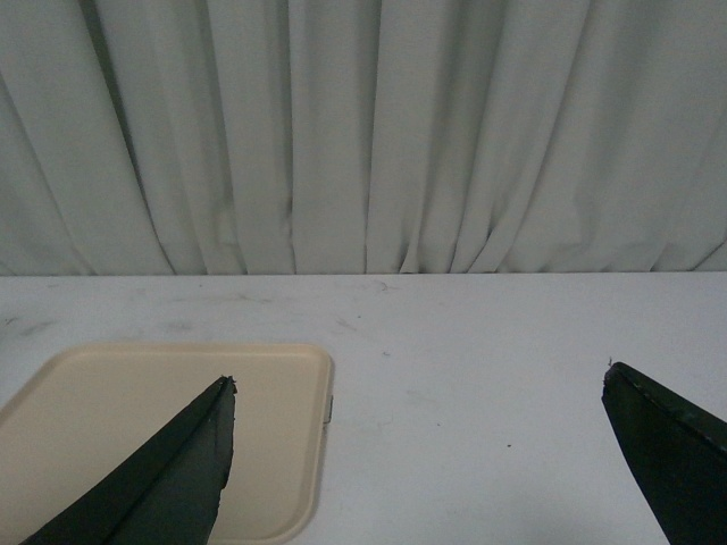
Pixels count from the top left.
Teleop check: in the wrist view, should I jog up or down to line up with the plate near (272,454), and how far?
257mm down
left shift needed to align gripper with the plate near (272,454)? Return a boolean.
True
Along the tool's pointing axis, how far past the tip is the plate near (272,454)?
~184mm
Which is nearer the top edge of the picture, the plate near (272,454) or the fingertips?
The fingertips
